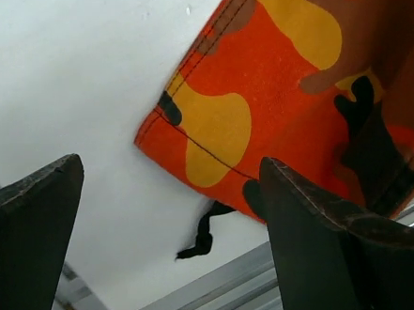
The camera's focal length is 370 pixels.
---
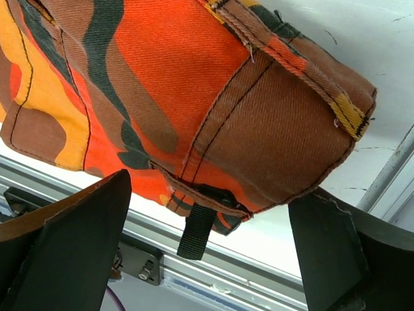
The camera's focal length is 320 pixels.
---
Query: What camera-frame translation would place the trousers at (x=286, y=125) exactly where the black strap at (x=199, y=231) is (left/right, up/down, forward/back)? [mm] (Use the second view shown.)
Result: left by 34, then down by 53, then forward by 65
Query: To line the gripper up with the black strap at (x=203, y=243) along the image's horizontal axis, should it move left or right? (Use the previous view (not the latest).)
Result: right
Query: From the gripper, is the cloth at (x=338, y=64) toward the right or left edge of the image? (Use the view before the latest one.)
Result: right
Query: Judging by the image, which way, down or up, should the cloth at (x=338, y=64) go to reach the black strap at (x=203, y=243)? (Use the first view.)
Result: down
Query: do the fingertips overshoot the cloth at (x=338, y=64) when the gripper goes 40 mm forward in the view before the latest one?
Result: no
